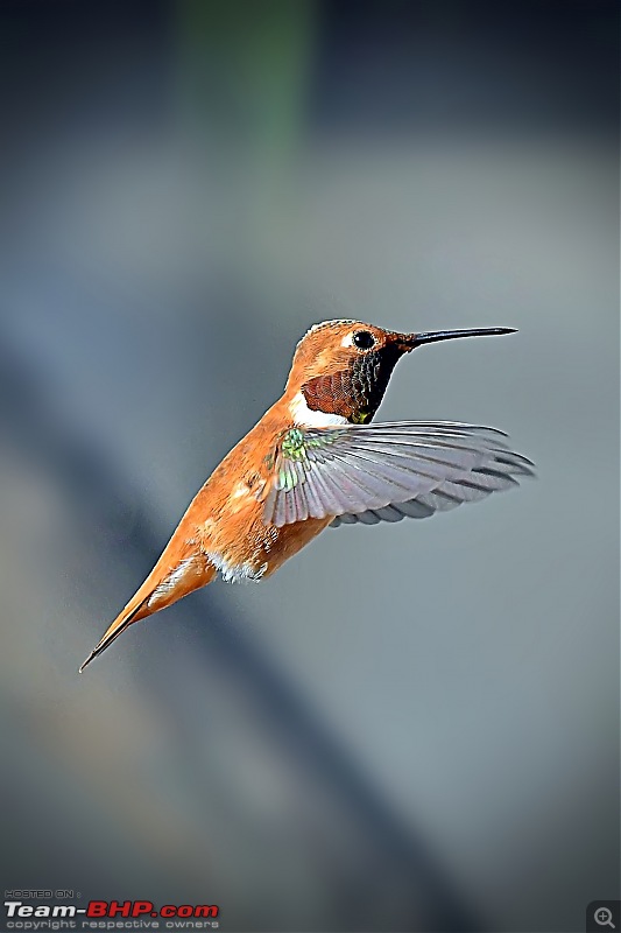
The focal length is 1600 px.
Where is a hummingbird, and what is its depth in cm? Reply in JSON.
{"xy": [324, 467], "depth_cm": 22.2}
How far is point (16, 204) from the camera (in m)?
0.277
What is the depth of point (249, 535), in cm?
23.9
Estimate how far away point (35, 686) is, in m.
0.269
